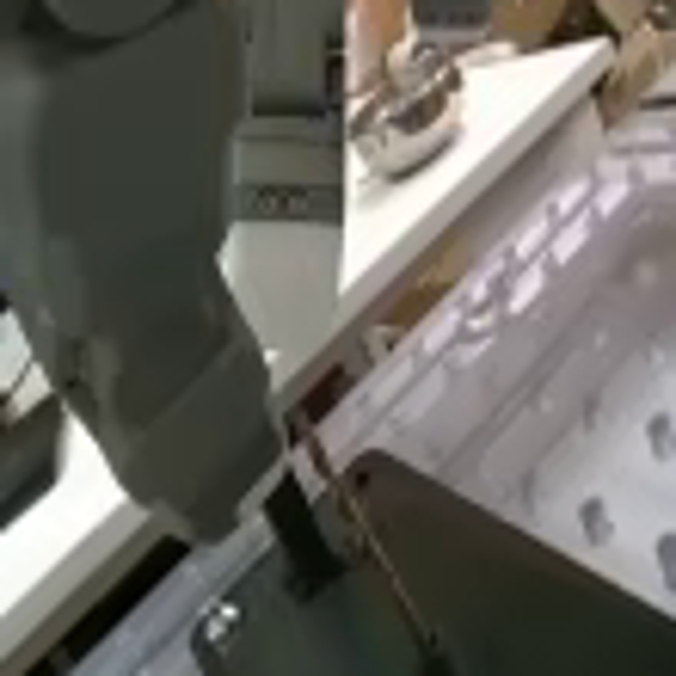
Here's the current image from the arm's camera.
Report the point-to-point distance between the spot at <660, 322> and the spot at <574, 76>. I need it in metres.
From the spot at <660, 322> to the spot at <574, 76> it is 0.498m.
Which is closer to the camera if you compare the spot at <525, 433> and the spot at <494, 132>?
Of the spot at <525, 433> and the spot at <494, 132>, nearest the camera position is the spot at <525, 433>.
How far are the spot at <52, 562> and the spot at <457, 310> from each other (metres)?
The distance separating the spot at <52, 562> and the spot at <457, 310> is roughly 0.357m.
